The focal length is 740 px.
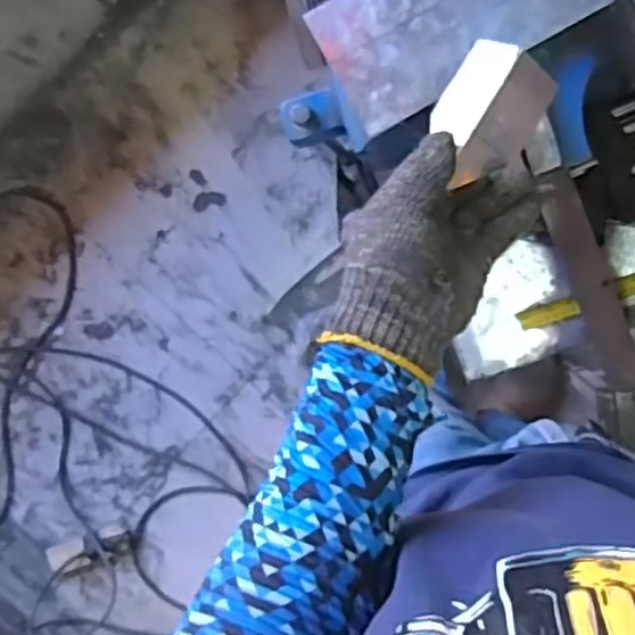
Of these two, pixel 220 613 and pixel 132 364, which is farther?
pixel 132 364

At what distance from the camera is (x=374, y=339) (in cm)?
41.8

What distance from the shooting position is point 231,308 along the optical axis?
4.492ft

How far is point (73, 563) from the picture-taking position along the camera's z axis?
1.435m

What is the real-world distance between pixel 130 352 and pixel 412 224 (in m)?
1.050

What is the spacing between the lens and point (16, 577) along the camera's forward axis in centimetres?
145.0

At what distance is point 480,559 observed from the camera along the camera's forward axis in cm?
38.5

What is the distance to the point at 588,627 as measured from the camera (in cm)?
32.1

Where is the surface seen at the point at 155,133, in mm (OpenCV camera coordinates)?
(-264, -323, 1344)

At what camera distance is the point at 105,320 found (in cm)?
140.1

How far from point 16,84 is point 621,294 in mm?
1005

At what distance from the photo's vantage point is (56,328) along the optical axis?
1413 mm

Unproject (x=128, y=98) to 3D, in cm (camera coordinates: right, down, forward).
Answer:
(-31.0, -38.3, 134.5)

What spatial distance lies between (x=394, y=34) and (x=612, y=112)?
297 mm

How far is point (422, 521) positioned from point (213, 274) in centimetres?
98.2

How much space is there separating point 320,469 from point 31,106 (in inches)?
44.98

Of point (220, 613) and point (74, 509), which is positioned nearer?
point (220, 613)

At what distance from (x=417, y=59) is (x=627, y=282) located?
0.376 meters

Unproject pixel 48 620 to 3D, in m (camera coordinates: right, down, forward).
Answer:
(-0.432, 0.506, 1.421)

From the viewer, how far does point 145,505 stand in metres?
1.414
